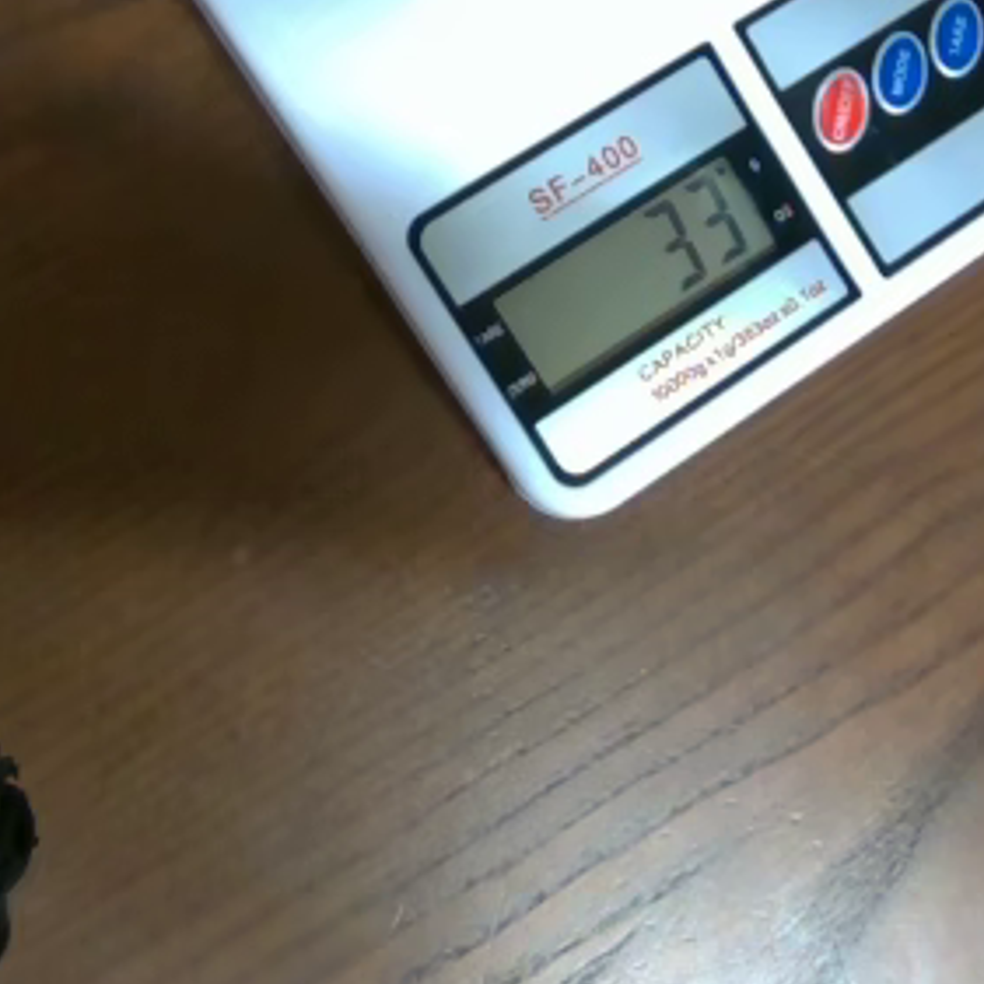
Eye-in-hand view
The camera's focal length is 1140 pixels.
Which side of centre, left or right, is the only one the display is present in? Return JSON.

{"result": "right"}

If the frame stays fixed, which way must the picture move to put the display in the centre, right or left? Return JSON.

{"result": "left"}

If an object sitting exactly at the photo's centre swapped places with the scale near (681, 124), which way would that object move, left or right? Return JSON.

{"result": "right"}

If the scale near (681, 124) must end up exactly halfway across the photo, which way does it travel, right or left? Return JSON.

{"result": "left"}

